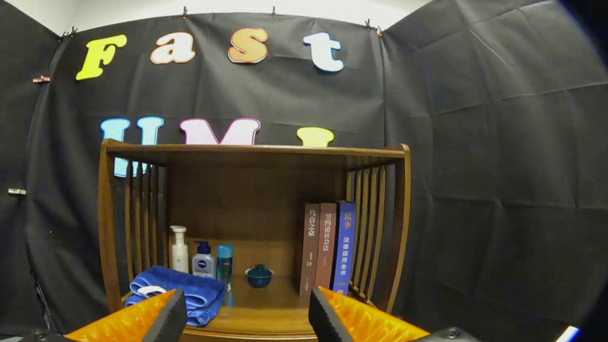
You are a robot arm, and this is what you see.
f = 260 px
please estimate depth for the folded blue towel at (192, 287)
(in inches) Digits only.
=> 18.0
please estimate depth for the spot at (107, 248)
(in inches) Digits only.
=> 14.0
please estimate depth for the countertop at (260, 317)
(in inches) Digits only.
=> 18.2
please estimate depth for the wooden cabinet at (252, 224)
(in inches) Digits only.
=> 29.0
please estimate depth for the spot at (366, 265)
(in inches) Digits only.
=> 22.4
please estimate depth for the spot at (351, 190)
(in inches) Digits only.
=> 30.4
